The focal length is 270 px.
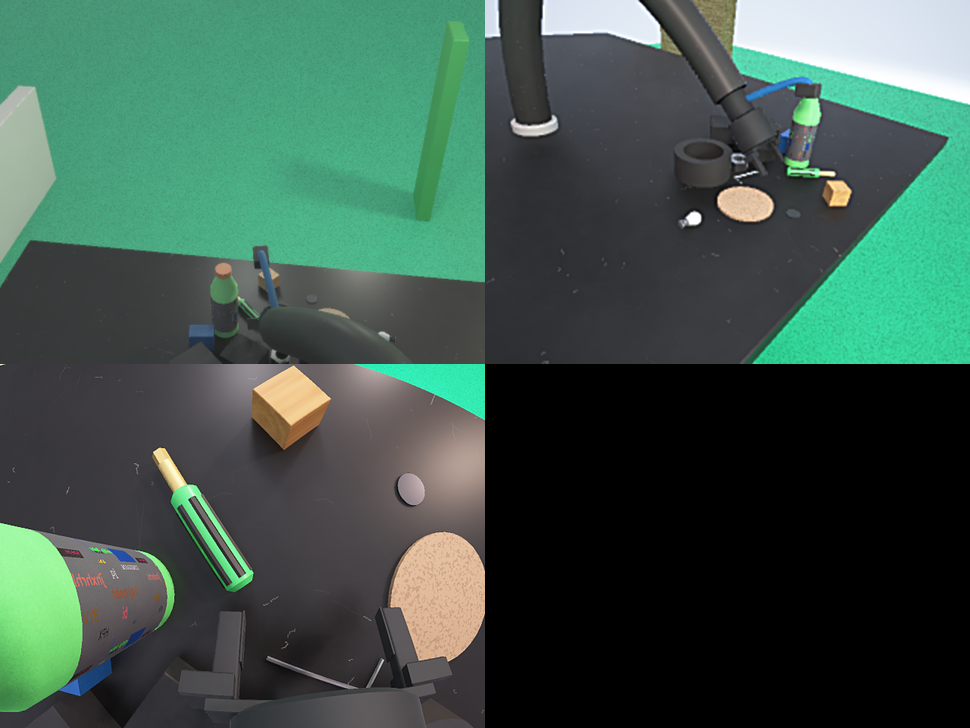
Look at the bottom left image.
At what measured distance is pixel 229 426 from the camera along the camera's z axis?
16.9 cm

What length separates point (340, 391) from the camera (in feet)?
0.556

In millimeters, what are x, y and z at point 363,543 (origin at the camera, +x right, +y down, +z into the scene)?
(75, -2, 160)

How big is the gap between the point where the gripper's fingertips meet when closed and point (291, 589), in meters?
0.029

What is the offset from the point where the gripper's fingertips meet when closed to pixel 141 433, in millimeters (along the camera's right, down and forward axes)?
(-106, -112, 38)

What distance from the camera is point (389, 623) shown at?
117 mm

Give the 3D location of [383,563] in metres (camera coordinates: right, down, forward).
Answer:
(0.090, 0.011, 0.158)

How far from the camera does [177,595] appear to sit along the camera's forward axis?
0.525ft

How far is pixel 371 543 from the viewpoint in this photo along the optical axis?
15.9cm

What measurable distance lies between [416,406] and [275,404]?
12.9 cm

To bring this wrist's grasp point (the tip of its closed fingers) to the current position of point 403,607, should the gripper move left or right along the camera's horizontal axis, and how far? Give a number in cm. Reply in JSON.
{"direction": "right", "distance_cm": 6.7}

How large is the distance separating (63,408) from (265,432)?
0.560 ft

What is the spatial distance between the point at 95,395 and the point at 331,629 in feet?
0.799

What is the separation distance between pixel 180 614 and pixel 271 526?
0.250 ft

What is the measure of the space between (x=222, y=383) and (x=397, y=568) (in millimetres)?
175

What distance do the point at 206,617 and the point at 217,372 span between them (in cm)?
17.0

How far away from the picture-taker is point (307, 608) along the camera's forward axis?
15.7 centimetres

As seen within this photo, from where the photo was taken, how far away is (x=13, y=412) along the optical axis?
17.9 centimetres

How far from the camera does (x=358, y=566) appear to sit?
0.158 meters

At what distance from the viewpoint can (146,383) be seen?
0.571ft

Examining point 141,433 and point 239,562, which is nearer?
point 239,562

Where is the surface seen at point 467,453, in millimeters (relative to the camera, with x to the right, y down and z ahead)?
(184, -78, 163)
